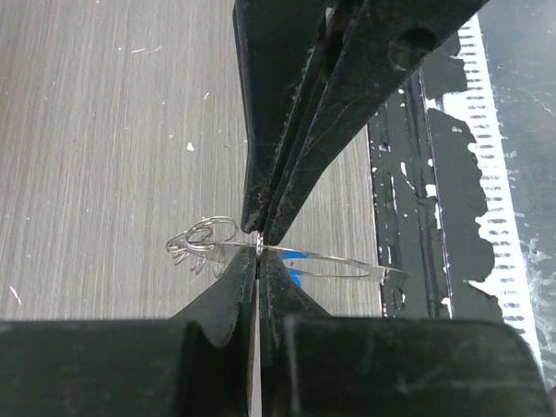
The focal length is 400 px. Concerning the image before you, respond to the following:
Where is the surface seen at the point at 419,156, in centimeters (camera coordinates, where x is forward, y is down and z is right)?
(40.8, -5.3, 14.2)

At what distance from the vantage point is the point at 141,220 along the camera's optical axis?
41.7cm

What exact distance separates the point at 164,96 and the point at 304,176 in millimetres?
395

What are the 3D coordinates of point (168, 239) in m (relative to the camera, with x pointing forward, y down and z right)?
(0.408, 0.032, -0.114)

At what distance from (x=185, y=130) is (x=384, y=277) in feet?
0.857

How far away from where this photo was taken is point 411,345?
1.33 inches

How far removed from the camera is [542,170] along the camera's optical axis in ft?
1.279

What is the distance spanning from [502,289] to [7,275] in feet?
1.620

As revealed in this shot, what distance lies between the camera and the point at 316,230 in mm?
396

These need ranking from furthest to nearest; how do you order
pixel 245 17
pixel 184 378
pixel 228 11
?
pixel 228 11
pixel 245 17
pixel 184 378

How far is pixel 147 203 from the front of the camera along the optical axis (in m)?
0.421

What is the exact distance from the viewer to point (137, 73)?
1.548 ft

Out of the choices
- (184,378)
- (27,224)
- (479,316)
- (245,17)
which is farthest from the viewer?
(27,224)

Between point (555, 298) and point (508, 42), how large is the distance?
0.879ft

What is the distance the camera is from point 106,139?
0.449 metres

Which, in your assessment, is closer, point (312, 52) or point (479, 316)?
point (312, 52)

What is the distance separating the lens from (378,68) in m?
0.082

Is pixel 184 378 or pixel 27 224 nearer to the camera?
pixel 184 378

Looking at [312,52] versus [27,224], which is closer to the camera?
[312,52]

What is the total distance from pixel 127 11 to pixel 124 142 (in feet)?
0.613

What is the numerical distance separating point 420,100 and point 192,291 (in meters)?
0.309

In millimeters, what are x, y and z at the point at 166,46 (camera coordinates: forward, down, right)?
(479, -197, -136)

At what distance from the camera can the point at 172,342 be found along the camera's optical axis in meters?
0.035
